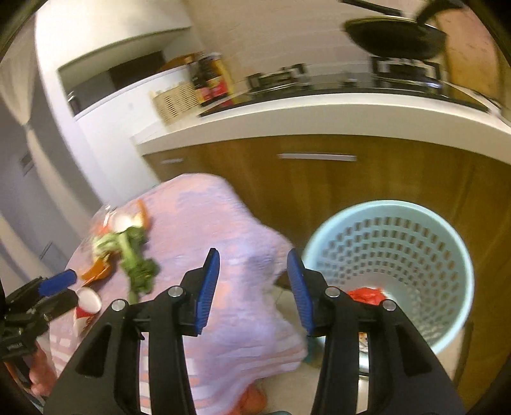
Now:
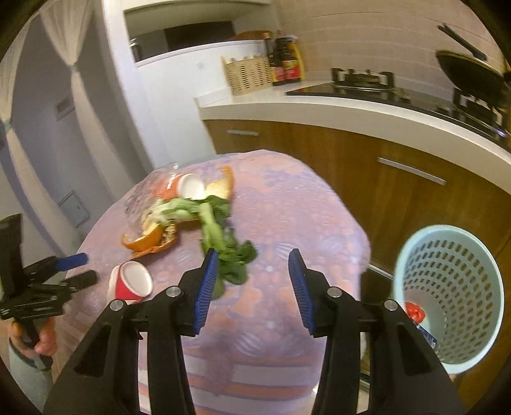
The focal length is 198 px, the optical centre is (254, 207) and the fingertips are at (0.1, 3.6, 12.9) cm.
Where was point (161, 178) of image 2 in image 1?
[99, 219]
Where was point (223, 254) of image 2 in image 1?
[134, 272]
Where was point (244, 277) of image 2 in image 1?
[151, 288]
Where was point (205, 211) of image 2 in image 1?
[122, 240]
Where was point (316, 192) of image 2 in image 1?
[212, 205]
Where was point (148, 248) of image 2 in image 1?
[93, 276]
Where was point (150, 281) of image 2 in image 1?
[99, 301]
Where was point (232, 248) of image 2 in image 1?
[139, 266]
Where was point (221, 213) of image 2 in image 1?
[134, 239]
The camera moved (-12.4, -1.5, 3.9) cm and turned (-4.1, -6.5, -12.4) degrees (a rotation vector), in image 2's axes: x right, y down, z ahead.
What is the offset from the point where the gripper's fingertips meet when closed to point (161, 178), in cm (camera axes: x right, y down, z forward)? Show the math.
In image 1: (99, 219)
Lens distortion: too large to triangulate
Depth by eye ≈ 32.2 cm
Right of the camera ≈ -16.5 cm
Down from the camera ≈ -5.1 cm
From the fingertips = (right, down, depth) − fingertips = (-16.5, -5.1, 32.2) − (0.1, 3.6, 12.9) = (-16.6, -8.7, 19.3) cm
Between the fingers? no
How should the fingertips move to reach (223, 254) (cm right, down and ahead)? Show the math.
In image 1: (134, 272)
Lens distortion: too large to triangulate
Depth by eye ≈ 21.7 cm
Right of the camera ≈ -3.5 cm
Down from the camera ≈ 5.3 cm
From the fingertips = (right, down, depth) − fingertips = (-3.5, 5.3, 21.7) − (0.1, 3.6, 12.9) = (-3.6, 1.7, 8.8) cm
Between the fingers? no
